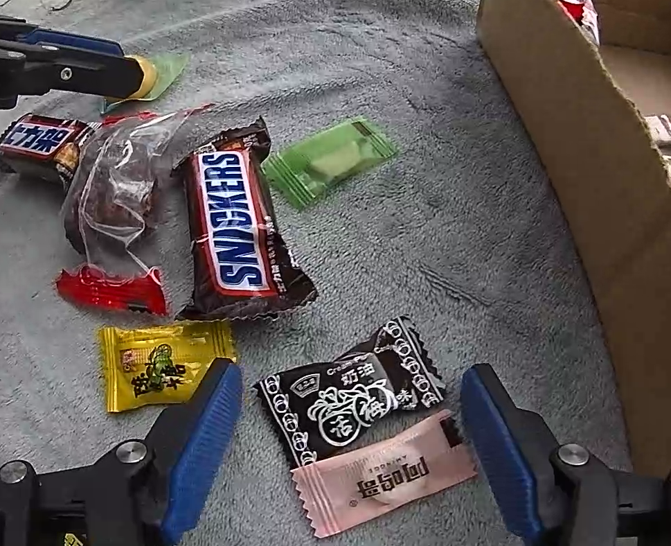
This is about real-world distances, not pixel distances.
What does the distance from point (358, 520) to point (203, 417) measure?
52 mm

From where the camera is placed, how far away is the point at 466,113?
163mm

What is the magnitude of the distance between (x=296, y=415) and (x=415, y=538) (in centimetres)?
5.0

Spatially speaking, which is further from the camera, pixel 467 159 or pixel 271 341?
pixel 467 159

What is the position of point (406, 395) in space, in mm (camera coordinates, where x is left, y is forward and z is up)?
(-20, 115, -34)

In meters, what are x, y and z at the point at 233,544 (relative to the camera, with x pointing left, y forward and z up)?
(0.030, 0.103, -0.078)

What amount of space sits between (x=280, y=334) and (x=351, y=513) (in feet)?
0.189

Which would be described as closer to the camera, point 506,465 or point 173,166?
point 506,465

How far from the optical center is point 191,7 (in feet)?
0.695

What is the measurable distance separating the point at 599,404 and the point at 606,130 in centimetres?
8.4

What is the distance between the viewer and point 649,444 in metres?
0.093

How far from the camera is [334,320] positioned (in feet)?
0.428

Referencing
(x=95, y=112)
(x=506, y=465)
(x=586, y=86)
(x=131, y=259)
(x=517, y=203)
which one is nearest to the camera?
(x=506, y=465)

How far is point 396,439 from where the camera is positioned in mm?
112

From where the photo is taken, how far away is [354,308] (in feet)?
0.432

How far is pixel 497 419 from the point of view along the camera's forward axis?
88mm

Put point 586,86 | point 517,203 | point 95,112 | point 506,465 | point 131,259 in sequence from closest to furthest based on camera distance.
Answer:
point 506,465
point 586,86
point 131,259
point 517,203
point 95,112

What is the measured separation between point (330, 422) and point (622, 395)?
93 millimetres

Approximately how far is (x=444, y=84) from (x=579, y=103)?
2.97 inches

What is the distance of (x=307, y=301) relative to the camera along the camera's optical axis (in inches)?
4.71

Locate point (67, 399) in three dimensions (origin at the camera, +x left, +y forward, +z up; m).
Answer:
(0.092, 0.121, -0.044)

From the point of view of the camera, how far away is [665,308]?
0.084 metres
